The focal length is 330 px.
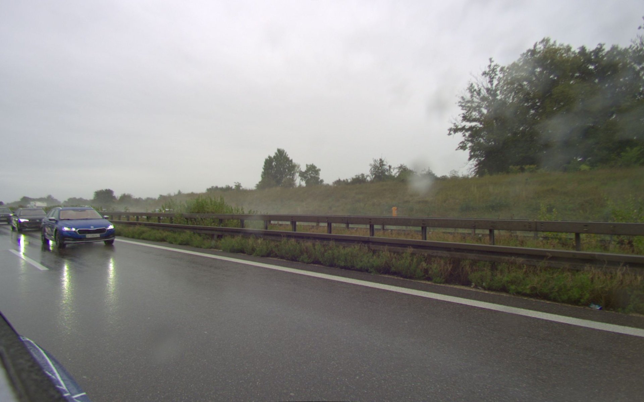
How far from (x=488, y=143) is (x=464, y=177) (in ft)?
27.9

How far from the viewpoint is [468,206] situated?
29.7 metres

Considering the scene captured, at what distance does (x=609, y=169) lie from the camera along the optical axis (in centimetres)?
2920

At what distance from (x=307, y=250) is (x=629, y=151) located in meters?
35.3

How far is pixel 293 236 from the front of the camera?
931 cm

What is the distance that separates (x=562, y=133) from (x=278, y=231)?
43489 mm

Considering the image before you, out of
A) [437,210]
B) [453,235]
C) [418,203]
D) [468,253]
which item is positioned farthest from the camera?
[418,203]

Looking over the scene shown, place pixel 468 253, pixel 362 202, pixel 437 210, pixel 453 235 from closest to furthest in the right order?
pixel 468 253
pixel 453 235
pixel 437 210
pixel 362 202

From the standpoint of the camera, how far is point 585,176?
29.4 meters

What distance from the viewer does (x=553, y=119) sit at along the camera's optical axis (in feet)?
141

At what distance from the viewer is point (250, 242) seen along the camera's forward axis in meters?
10.1

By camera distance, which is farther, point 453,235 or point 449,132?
point 449,132

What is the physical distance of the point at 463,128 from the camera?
154ft

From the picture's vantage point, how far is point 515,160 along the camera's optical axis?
43.5 metres

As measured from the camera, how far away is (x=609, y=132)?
35.3m

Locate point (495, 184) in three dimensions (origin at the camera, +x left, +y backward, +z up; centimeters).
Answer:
(-1799, -3367, 155)

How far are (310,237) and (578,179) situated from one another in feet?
101

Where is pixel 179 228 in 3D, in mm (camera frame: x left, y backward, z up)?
(5686, -13864, -1162)

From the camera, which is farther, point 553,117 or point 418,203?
point 553,117

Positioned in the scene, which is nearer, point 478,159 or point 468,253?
point 468,253

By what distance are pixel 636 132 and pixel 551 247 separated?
38.3 meters

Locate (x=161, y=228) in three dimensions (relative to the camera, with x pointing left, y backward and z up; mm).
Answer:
(6924, -14883, -1263)

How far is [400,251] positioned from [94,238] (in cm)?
1147
